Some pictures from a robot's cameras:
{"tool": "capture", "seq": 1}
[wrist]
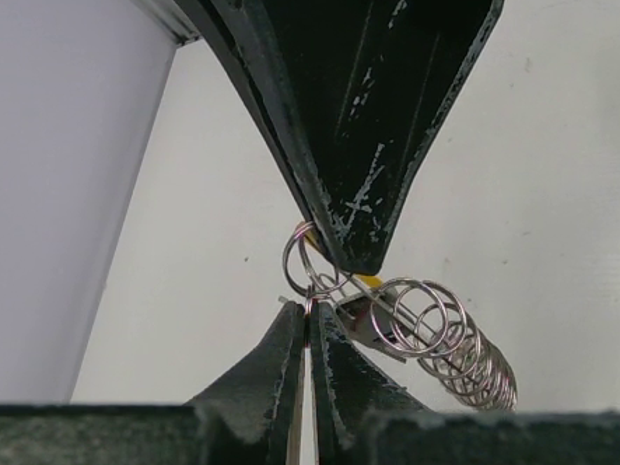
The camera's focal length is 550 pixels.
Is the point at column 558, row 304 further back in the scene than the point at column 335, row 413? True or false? True
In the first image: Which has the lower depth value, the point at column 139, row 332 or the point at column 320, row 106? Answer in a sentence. It looks like the point at column 320, row 106 is nearer.
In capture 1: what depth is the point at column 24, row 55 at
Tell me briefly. Depth: 70.0cm.
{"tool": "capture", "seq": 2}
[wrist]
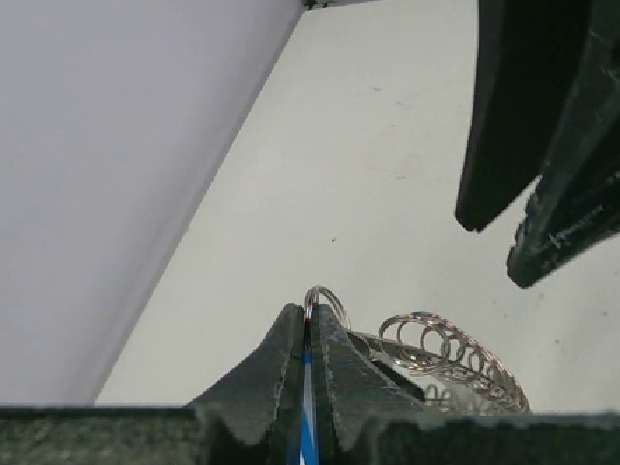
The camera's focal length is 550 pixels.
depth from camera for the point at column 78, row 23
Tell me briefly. 63.1cm from the camera.
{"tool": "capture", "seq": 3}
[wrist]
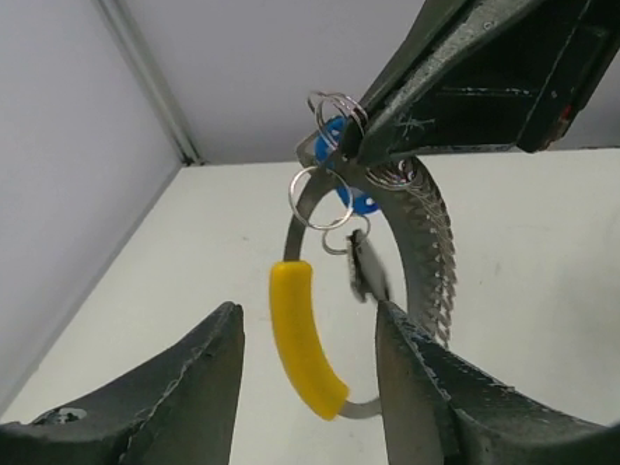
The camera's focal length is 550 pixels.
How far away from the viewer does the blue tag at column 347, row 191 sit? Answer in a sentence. That's 18.7cm.
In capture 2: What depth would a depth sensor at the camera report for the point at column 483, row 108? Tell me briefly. Around 18.2cm.
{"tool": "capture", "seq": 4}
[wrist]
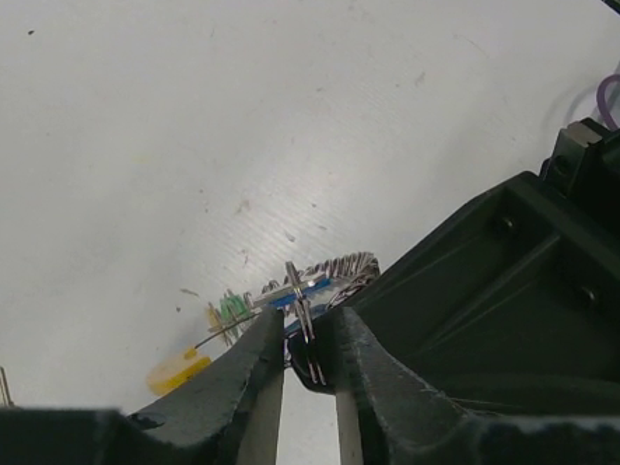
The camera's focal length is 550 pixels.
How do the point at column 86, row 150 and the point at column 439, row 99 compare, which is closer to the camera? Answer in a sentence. The point at column 86, row 150 is closer to the camera.
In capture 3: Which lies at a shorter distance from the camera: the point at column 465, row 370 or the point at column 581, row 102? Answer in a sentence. The point at column 465, row 370 is closest.
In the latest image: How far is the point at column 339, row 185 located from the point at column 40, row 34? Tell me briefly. Around 28.3cm.
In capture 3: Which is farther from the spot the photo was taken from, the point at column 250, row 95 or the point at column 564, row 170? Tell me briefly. Probably the point at column 250, row 95.
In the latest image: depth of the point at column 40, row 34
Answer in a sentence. I'd say 46.3cm.
